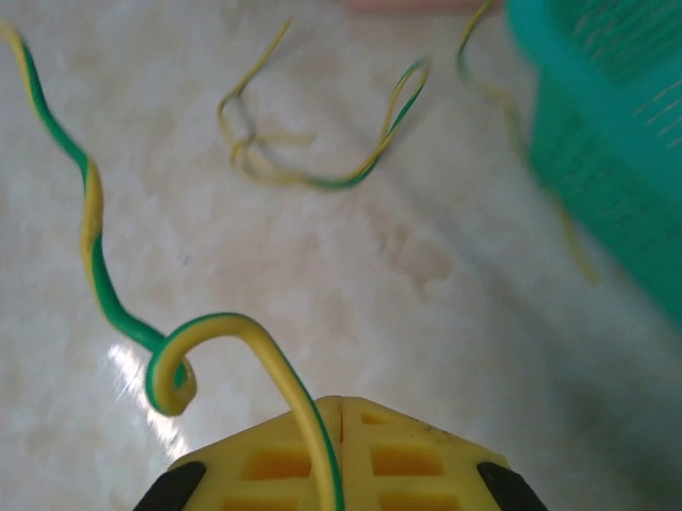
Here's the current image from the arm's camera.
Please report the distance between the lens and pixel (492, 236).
226 mm, roughly.
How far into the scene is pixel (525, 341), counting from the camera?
Somewhere near 210 mm.
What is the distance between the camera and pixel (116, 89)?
Pixel (116, 89) sits about 271 mm away.
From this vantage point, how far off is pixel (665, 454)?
Looks like 191 mm.
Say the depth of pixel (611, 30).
Maybe 190 mm.
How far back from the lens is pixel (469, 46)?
It's roughly 263 mm from the lens.
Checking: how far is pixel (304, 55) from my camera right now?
Close to 269 mm.
